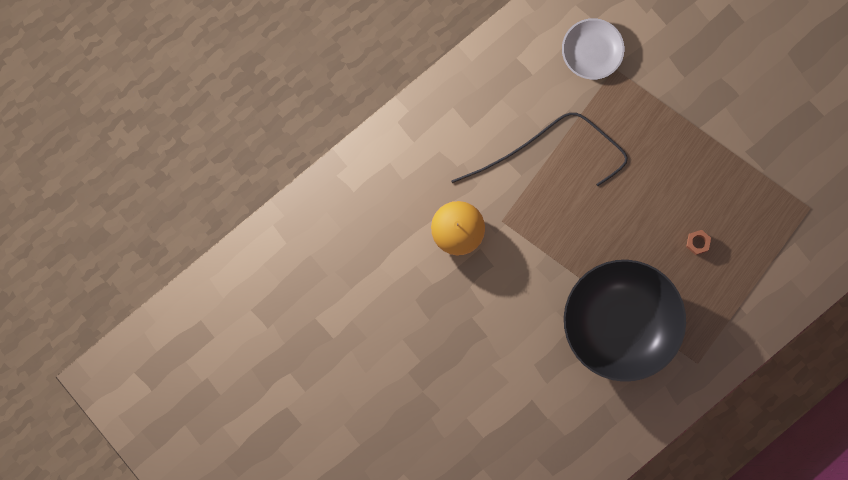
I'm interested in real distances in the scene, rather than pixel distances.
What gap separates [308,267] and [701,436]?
1.190 meters

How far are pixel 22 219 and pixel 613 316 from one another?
1.495 m

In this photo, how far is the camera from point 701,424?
3.616m

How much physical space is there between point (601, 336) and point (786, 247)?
0.307 meters

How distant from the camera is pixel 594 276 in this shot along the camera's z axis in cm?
268.3

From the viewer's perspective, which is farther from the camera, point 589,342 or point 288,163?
point 288,163

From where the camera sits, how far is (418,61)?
3.724 meters

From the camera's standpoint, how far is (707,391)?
2.695 meters

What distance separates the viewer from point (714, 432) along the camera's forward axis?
361.3 centimetres

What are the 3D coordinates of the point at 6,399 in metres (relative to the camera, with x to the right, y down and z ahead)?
(-0.840, 0.321, 3.664)

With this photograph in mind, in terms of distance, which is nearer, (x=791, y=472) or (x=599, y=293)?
(x=599, y=293)

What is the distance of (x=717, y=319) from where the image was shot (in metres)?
2.706

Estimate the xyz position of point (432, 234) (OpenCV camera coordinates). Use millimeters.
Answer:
(13, -8, 2691)

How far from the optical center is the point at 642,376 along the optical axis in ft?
8.676

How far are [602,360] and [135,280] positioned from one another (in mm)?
1313

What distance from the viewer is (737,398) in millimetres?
3620

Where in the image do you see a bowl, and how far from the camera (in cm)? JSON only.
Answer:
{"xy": [593, 48], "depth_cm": 275.8}

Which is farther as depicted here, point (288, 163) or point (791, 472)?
point (288, 163)
